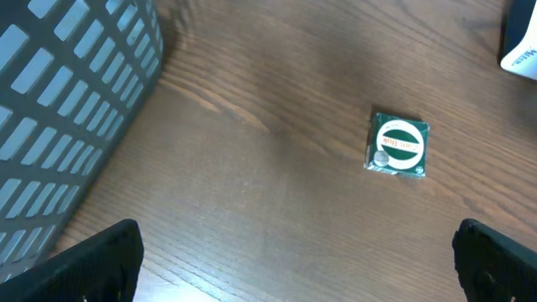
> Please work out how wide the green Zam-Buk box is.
0.065 meters
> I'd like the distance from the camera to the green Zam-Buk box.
0.366 meters
